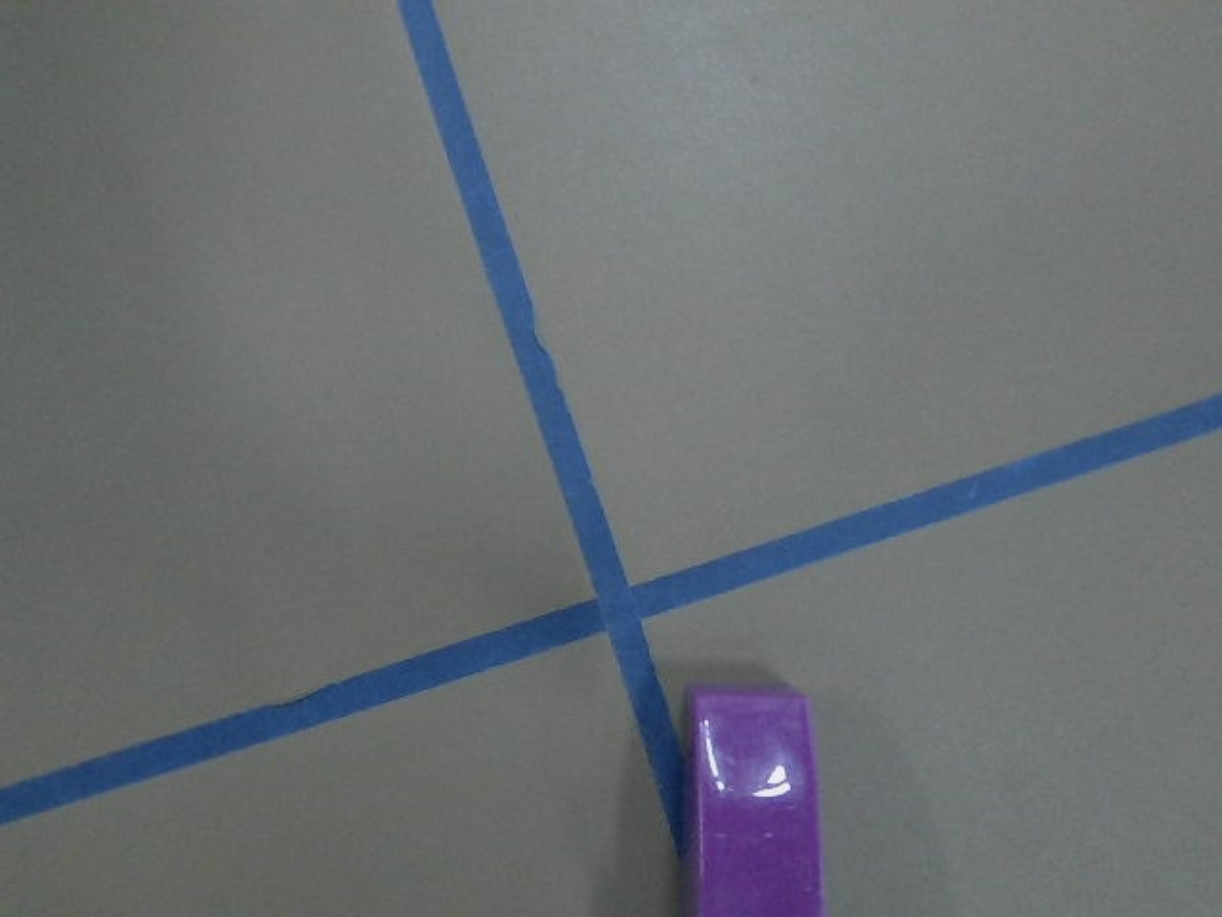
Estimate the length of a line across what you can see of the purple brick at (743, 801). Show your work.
Actual size ≈ 3.2 cm
Endpoints: (688, 801), (816, 801)
Size in pixels = 816 - 688 = 128 px
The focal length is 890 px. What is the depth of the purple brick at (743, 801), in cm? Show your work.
Depth = focal length · actual size / size in pixels = 890 · 3.2 / 128 = 22.2 cm
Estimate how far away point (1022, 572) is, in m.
0.261
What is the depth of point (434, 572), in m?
0.258
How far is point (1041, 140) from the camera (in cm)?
27.2
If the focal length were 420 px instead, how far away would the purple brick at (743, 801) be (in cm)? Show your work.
Depth = focal length · actual size / size in pixels = 420 · 3.2 / 128 = 10.5 cm
